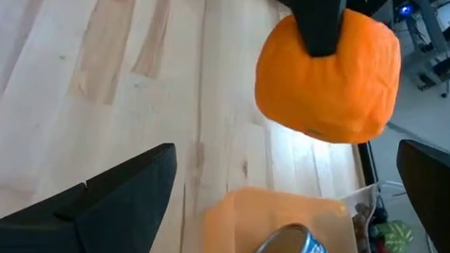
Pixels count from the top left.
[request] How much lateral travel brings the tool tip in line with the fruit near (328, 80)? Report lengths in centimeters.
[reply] right 1.6 cm
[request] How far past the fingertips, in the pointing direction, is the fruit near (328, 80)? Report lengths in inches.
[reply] 1.2 in
